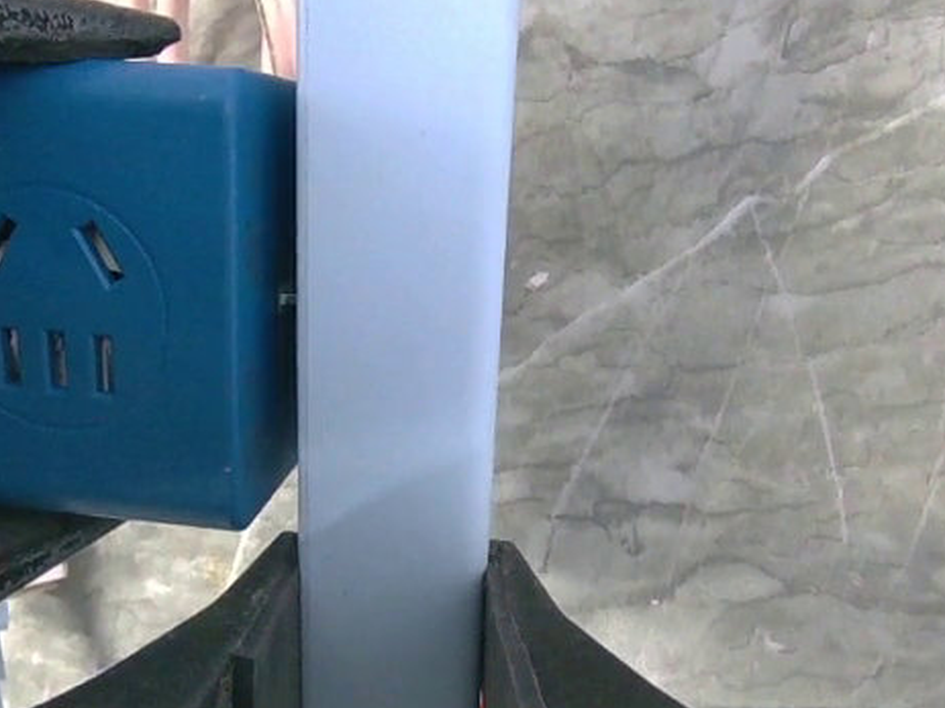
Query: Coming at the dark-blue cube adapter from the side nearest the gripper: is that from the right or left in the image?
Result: right
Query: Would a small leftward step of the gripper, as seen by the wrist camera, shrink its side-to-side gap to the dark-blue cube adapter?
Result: yes
